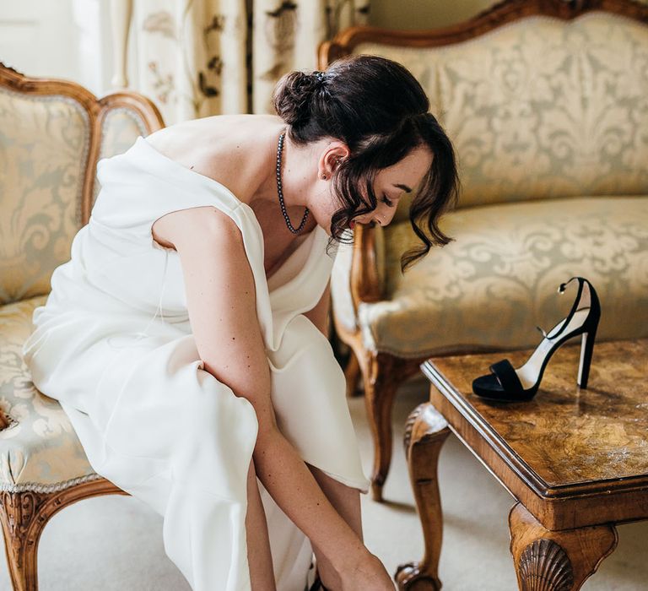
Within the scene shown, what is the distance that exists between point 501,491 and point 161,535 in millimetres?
884

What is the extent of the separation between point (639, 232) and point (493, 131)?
1.96 feet

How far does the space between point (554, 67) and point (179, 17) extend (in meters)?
1.22

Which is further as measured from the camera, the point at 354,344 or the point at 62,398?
the point at 354,344

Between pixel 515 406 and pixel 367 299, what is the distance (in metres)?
0.75

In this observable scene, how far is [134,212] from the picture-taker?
146 cm

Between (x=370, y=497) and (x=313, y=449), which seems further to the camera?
(x=370, y=497)

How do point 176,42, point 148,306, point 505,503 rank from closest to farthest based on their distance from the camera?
1. point 148,306
2. point 505,503
3. point 176,42

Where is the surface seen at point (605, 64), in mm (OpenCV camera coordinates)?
(935, -767, 2734)

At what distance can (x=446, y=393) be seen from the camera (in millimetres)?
1536

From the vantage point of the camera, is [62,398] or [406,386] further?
[406,386]

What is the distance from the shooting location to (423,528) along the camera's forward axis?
1713 millimetres

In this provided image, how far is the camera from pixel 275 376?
1.44 meters

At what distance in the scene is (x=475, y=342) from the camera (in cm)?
214

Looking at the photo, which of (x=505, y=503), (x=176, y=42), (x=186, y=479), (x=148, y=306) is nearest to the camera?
(x=186, y=479)

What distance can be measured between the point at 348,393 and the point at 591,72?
4.38 ft

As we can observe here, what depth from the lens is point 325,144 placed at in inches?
54.4

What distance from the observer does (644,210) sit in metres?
2.49

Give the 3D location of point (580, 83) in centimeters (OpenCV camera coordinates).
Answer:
(85, -70, 271)

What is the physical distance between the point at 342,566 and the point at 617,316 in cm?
117

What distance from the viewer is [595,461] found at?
126 cm

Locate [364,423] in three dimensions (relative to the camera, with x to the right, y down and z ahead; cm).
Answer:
(12, 40, 255)

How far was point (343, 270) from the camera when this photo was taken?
2266 mm
